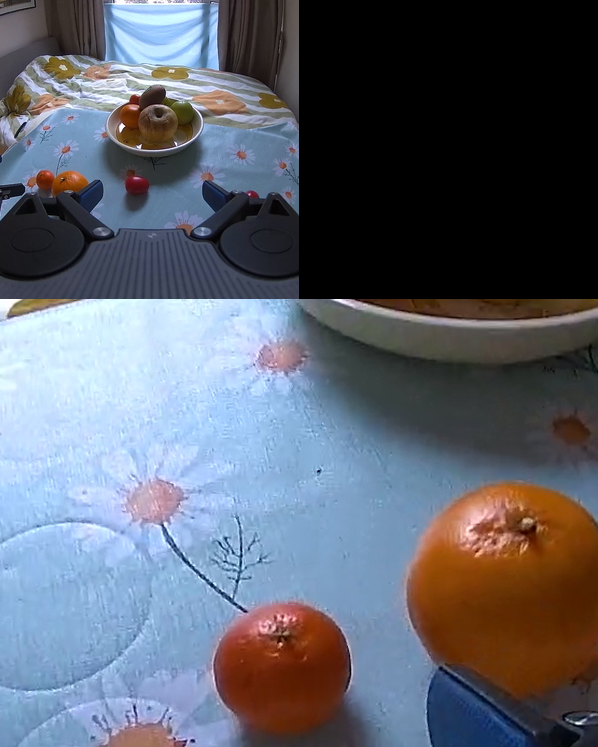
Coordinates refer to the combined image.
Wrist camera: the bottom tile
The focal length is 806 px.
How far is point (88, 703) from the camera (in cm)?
22.9
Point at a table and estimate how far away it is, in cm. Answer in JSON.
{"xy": [29, 506], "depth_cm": 29.3}
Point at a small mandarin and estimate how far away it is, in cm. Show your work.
Position in the image: (279, 670)
Edge pixels: (212, 668), (351, 668)
Span in the image = 351 − 212 = 139 px
Actual span ≈ 3.6 cm
Distance from the camera = focal length × actual span ÷ span in the image = 806 × 3.6 ÷ 139 = 20.9 cm
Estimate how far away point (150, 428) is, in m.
0.315
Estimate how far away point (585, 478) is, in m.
0.266
